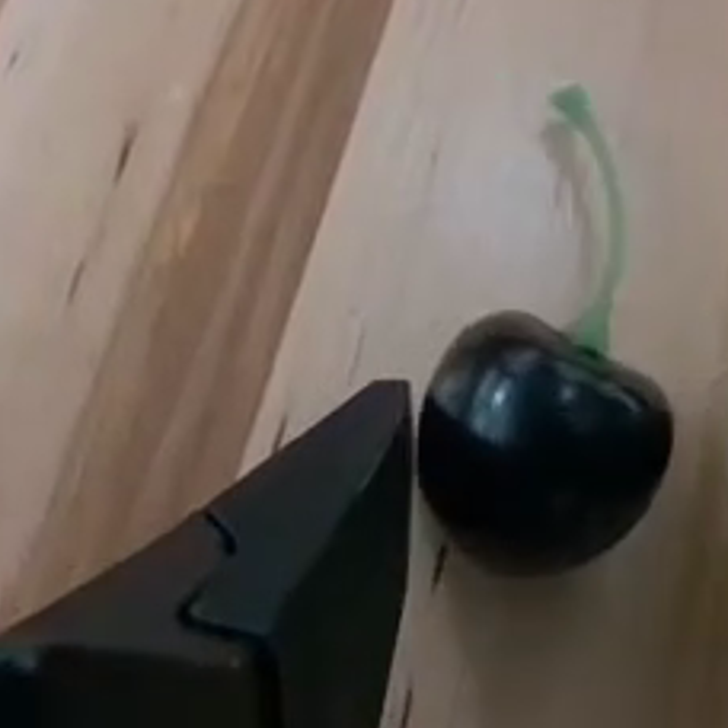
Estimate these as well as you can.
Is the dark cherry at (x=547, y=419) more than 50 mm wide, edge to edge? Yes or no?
no
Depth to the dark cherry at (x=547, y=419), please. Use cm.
10.0 cm
